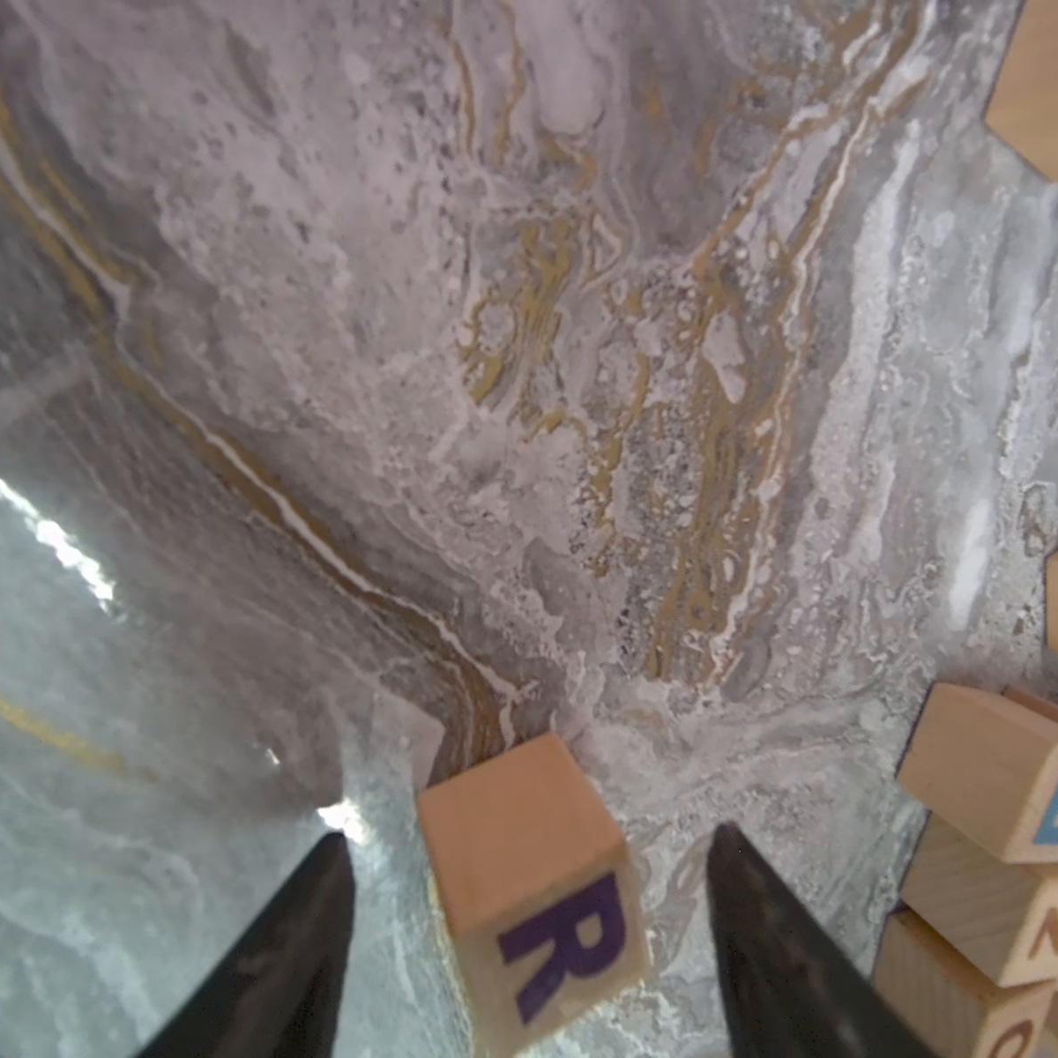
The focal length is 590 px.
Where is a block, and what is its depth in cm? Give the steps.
Pixel: (525, 839)
Opposite edges: (445, 917), (631, 865)
Size in pixels = sqrt((631 - 445)^2 + (917 - 865)^2) = 193 px
Physical size: about 2.9 cm
Distance = focal length * physical size / size in pixels = 590 * 2.9 / 193 = 8.9 cm
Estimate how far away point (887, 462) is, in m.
0.135
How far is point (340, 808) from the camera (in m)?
0.106
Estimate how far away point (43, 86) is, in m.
0.070
